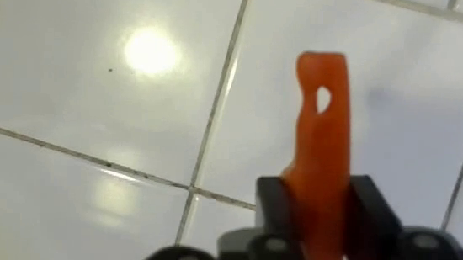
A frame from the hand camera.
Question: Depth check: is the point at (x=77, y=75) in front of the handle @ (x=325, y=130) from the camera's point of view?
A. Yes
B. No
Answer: B

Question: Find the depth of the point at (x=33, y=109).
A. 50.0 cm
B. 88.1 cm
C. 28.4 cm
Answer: C

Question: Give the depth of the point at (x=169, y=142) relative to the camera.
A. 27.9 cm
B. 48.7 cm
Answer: A

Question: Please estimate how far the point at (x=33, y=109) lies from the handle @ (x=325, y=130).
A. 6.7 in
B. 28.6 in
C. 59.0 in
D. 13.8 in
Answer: A

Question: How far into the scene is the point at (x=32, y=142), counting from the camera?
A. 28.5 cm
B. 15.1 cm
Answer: A

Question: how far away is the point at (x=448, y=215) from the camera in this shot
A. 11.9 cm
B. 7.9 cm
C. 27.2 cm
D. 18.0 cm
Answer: C

